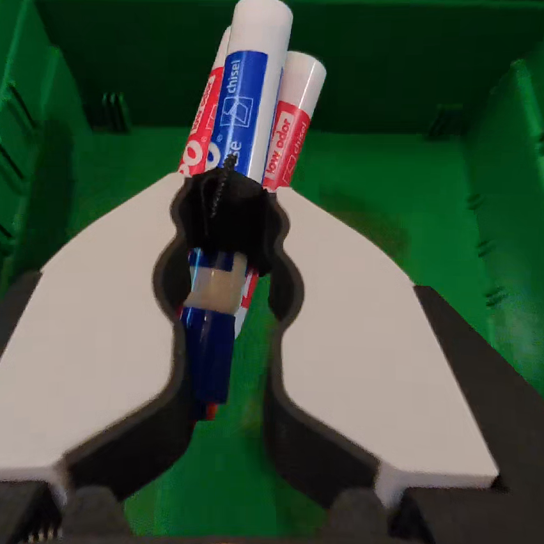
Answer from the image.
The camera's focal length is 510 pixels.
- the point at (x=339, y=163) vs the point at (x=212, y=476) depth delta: 0.049 m
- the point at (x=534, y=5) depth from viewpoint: 0.191 m
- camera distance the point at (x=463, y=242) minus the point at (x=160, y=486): 0.043 m
